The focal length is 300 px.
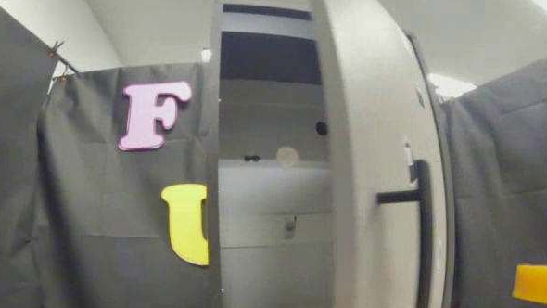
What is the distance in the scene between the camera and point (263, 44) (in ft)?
1.710

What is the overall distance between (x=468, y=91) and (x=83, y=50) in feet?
8.355

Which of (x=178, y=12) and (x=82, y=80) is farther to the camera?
(x=178, y=12)

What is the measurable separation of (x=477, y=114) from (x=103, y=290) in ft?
6.010

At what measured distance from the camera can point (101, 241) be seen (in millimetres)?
822

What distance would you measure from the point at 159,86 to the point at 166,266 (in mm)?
809

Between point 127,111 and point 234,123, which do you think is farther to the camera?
point 127,111

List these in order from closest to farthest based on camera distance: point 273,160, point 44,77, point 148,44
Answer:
point 273,160, point 44,77, point 148,44

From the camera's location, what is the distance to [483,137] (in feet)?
3.841

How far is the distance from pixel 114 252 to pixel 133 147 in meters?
0.441

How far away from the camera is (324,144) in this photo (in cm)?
75.7

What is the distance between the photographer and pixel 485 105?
120.6 centimetres

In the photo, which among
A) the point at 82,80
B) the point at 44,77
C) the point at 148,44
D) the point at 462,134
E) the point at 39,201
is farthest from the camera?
the point at 148,44

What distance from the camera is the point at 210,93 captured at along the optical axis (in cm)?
39.2

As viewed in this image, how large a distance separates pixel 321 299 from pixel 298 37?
2.154ft

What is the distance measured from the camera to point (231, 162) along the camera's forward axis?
2.218 feet

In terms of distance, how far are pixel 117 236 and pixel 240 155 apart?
1.813 ft

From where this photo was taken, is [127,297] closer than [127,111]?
Yes

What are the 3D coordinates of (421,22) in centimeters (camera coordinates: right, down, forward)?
(135.4, -142.1, 223.7)

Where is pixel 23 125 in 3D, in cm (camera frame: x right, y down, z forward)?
(-89.4, -17.0, 79.8)

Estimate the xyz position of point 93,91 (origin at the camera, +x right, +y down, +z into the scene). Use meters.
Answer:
(-0.746, -0.337, 1.072)

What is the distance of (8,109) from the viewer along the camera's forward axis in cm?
72.1

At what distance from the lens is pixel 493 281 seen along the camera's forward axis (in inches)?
32.86
